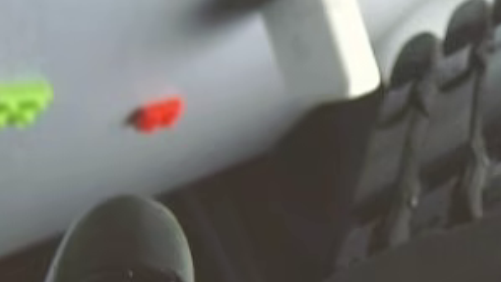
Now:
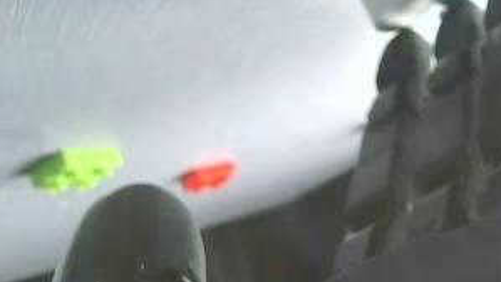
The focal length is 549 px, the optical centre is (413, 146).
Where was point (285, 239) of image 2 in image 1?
[270, 186]
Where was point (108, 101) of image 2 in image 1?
[12, 23]
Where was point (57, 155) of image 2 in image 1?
out of view
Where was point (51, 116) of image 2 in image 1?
out of view
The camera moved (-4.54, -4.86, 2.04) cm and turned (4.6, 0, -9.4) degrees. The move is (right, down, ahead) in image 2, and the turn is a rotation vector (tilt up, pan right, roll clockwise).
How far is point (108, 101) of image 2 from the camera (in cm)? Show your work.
Match in image 1: (12, 23)
Lens distortion: small
With the camera's turn undone = (12, 23) rotated by (-4.6, 0, 9.4) degrees = (41, 6)
Shift in y = 6 - 101 = -95 px
Pixels from centre = 6 - 146 = -140 px
Depth = (focal length · move down - pixels from centre · move ahead) / shift = (549 · (-4.86) - (-140) · 2.04) / (-95) = (-2668.14 - (-285.6)) / (-95) = -2382.54 / (-95) = 25.1 cm
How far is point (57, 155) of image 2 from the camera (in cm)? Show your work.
Match in image 1: out of view, so can't triangulate
Depth ≈ 28.3 cm
